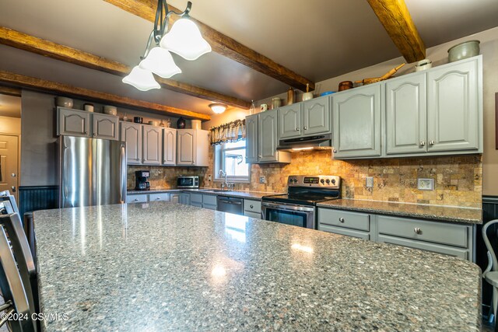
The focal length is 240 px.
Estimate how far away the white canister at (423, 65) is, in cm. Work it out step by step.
Edges: (414, 67), (431, 62)
True span ~ 15.7 cm
Span in the image = sqrt((431 - 414)**2 + (67 - 62)**2) = 18 px
Distance from the camera = focal length * true span / span in the image = 240 * 15.7 / 18 = 209.3 cm
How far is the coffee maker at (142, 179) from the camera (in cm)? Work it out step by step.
Edges: (142, 170), (142, 190)
True span ~ 37.6 cm
Span in the image = 190 - 170 = 20 px
Distance from the camera = focal length * true span / span in the image = 240 * 37.6 / 20 = 451.2 cm
